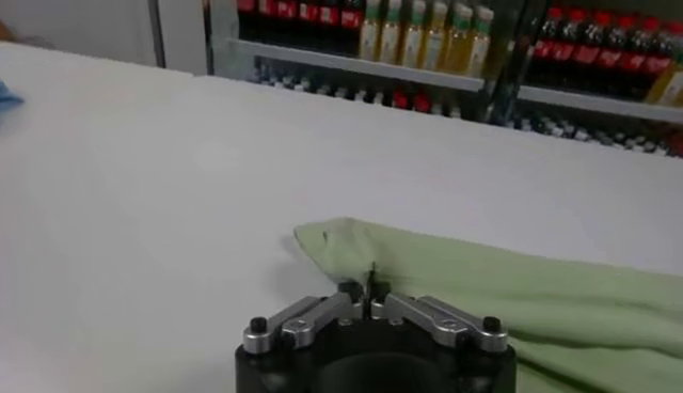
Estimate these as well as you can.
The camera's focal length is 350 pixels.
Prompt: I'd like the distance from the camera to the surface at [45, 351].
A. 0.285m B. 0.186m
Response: B. 0.186m

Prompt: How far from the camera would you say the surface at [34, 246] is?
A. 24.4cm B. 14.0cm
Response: A. 24.4cm

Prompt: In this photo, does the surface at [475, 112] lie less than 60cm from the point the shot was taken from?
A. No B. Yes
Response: A. No

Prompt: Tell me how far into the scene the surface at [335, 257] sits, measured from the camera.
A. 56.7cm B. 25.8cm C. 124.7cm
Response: B. 25.8cm

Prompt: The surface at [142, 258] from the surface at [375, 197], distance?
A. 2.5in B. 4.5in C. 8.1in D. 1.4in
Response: C. 8.1in

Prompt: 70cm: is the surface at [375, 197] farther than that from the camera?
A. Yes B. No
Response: B. No

